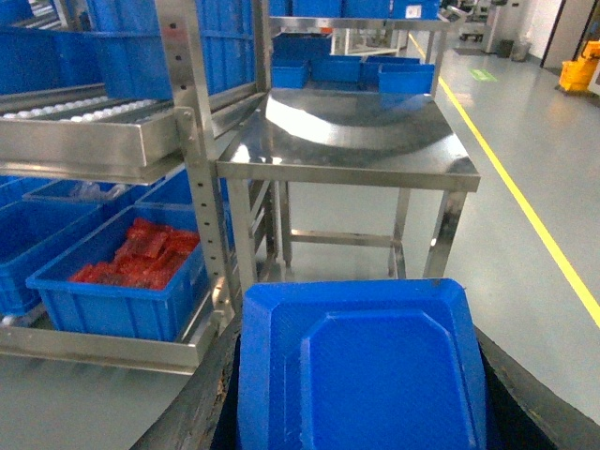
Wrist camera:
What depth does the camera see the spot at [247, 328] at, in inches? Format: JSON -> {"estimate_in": 2.8}
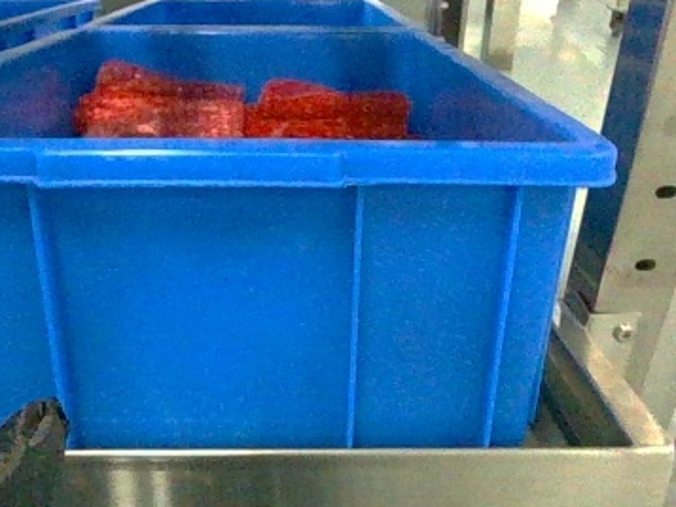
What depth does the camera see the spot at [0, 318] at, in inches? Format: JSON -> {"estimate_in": 12.9}
